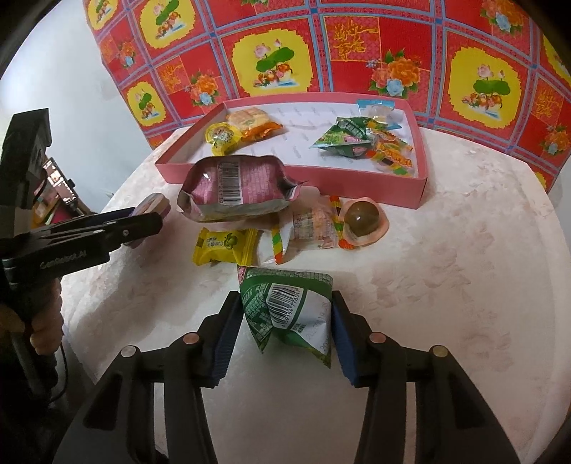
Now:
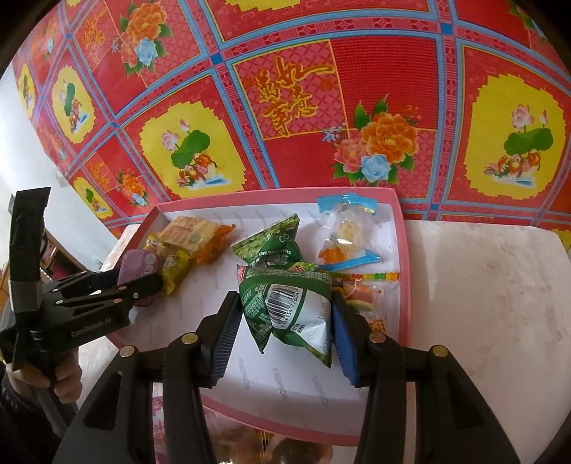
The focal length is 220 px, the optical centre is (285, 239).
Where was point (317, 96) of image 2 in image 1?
[366, 42]
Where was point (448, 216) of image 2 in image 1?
[441, 130]
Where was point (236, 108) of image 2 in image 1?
[318, 39]
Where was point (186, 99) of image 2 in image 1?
[285, 27]
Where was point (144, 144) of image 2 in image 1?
[236, 51]
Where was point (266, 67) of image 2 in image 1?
[342, 22]
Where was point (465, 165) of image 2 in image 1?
[449, 94]
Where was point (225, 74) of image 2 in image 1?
[317, 20]
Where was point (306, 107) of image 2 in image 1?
[360, 47]
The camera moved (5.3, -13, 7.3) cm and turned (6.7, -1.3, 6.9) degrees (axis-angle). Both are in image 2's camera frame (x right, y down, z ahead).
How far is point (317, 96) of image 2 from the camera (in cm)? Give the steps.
Same point in image 1: (366, 42)
Lens distortion: too large to triangulate
Depth ≈ 12.0 cm
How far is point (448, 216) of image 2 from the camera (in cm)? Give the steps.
Same point in image 1: (441, 130)
Lens distortion: too large to triangulate
Depth ≈ 16.3 cm
